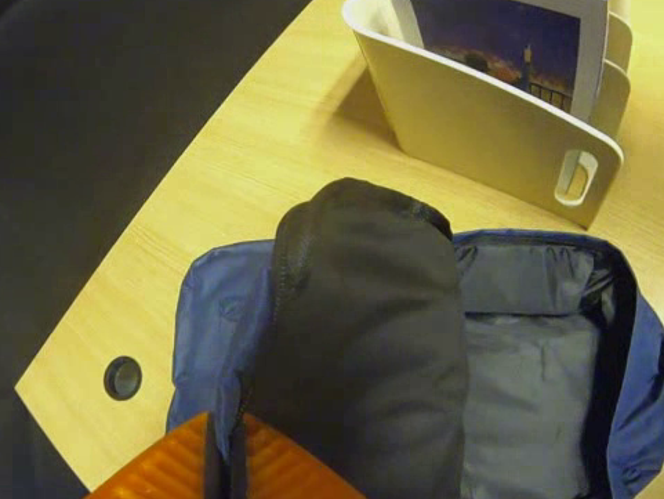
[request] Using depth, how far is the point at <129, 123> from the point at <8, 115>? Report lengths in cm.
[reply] Close to 14.6 cm.
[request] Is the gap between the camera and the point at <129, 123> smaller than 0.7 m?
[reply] Yep.
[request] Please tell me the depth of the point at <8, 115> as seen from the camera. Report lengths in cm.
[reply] Looks like 28.0 cm.
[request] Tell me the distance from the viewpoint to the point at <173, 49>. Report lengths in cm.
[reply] Looks like 40.7 cm.
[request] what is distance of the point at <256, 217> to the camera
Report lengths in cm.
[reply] The depth is 47.5 cm.
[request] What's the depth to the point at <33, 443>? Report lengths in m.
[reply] Estimated at 0.451 m.
